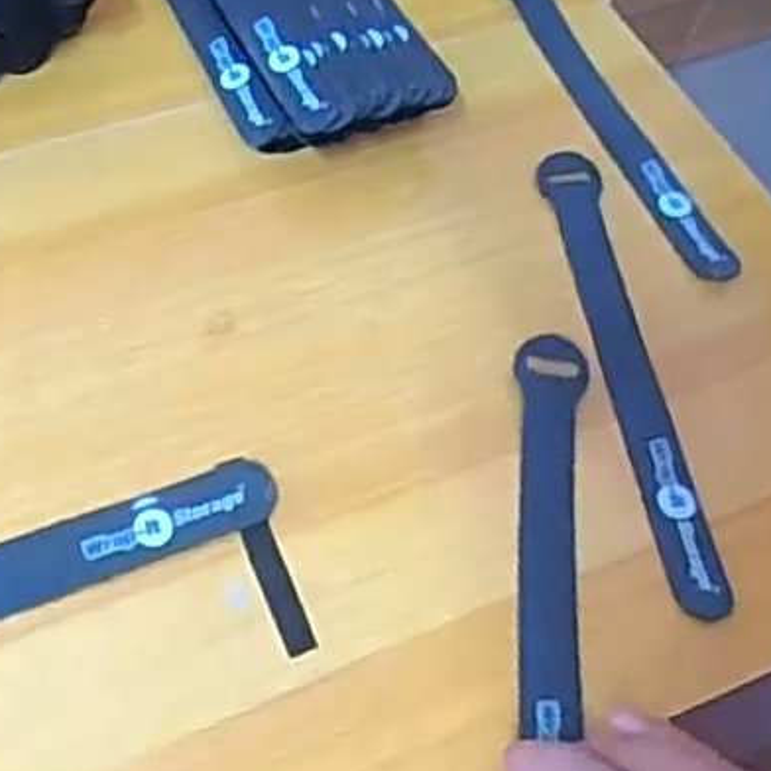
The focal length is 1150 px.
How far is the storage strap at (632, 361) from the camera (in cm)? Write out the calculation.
Opposite edges: (557, 153), (715, 619)
True span ≈ 18.5 cm
Span in pixels = √((715 - 557)² + (619 - 153)²) = 492 px
Depth = focal length × true span / span in pixels = 1150 × 18.5 / 492 = 43.2 cm
